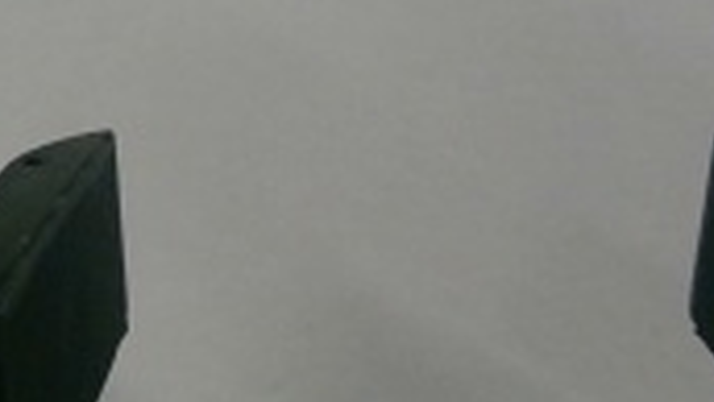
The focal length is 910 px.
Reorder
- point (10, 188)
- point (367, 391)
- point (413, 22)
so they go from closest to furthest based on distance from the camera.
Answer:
point (10, 188)
point (367, 391)
point (413, 22)

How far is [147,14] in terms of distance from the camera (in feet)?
0.65

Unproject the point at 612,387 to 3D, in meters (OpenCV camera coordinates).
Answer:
(0.046, 0.033, 0.166)

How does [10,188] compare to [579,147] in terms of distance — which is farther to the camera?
[579,147]

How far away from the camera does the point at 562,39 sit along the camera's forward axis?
18.9 centimetres

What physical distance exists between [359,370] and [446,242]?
30mm

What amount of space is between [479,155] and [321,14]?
0.05 meters

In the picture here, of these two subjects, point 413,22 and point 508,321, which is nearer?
point 508,321

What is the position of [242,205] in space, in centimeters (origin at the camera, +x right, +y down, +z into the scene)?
(-2.3, 0.1, 18.2)

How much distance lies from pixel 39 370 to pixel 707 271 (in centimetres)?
7.1

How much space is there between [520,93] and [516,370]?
56mm

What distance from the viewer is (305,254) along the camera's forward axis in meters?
0.18

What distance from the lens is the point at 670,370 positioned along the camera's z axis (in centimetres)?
16.6

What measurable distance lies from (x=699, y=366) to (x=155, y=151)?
0.371 feet

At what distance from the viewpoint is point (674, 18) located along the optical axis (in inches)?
7.44

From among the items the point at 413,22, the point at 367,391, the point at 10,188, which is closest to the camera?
the point at 10,188

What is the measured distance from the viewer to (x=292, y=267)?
177 mm

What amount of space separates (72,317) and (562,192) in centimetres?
11.7

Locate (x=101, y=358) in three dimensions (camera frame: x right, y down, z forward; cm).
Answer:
(-2.6, 1.6, 9.1)

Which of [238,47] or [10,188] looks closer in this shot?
[10,188]

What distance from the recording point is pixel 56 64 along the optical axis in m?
0.20

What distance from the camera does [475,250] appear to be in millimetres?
175

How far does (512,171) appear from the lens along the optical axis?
0.18 meters
